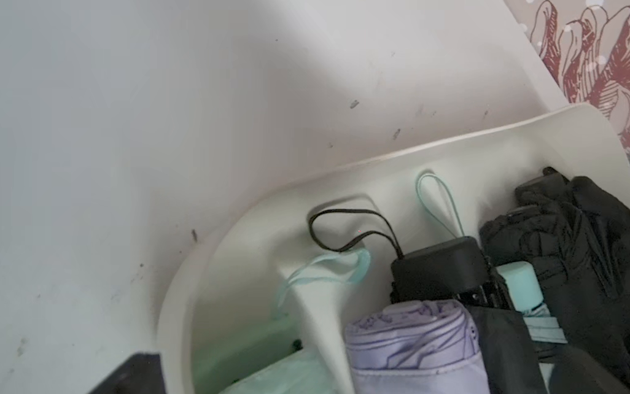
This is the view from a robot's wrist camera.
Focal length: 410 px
Question: depth from camera for the spot at pixel (265,283)
(in centimetres) Answer in JSON.
Answer: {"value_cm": 22.8}

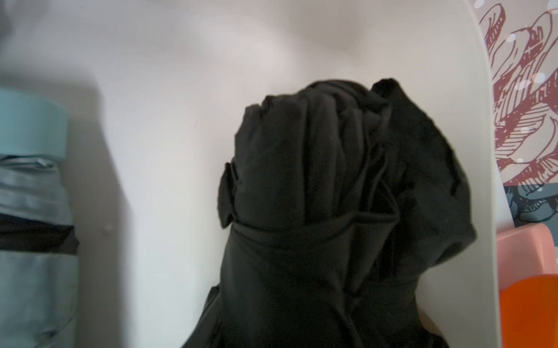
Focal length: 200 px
Question: depth from camera for the spot at pixel (145,311)
(in centimetres) Answer in JSON.
Answer: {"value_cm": 10.7}

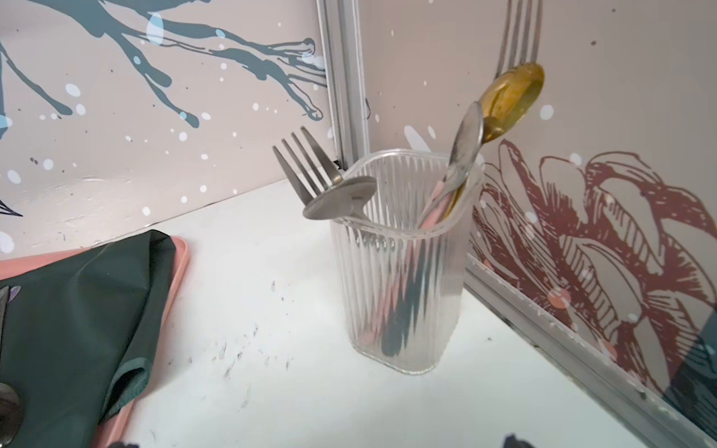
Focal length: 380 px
Question: depth from camera for the spot at pixel (96,45)
(in centimetres) Answer in JSON.
Answer: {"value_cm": 40.5}

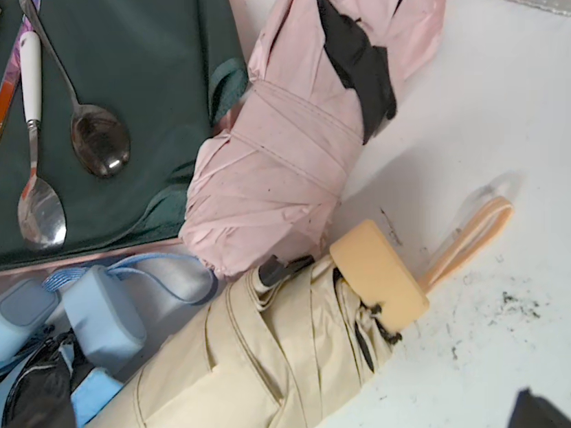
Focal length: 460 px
Question: depth from camera for the spot at pixel (264,321)
(in centimetres) Answer in JSON.
Answer: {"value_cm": 20.1}

